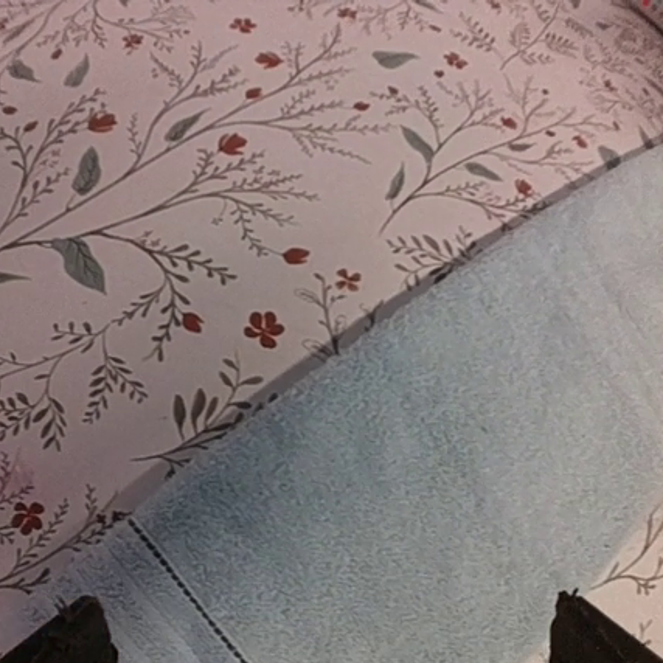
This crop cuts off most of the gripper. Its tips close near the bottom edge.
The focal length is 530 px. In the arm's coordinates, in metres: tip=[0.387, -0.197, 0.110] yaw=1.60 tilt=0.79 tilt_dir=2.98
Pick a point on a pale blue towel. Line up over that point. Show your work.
Pale blue towel: at (339, 578)
Going straight down, the gripper lands at: (281, 587)
Offset right in the picture ≈ 0.023 m
Offset up in the picture ≈ 0.003 m
Picture right, in the arm's axes = (cos(yaw), sin(yaw)) = (cos(1.60), sin(1.60)) = (-0.029, 1.000)
Picture up, in the arm's axes = (-sin(yaw), cos(yaw)) = (-1.000, -0.029)
Move = offset right × picture right + offset up × picture up = 0.023 × (-0.029, 1.000) + 0.003 × (-1.000, -0.029) = (-0.004, 0.023) m
Target = tip + move = (0.387, -0.197) + (-0.004, 0.023) = (0.383, -0.174) m
Distance to move = √((-0.004)² + 0.023²) = 0.023 m
Lined up before the move (within 0.02 m)? 0.023 ≥ 0.02, so no
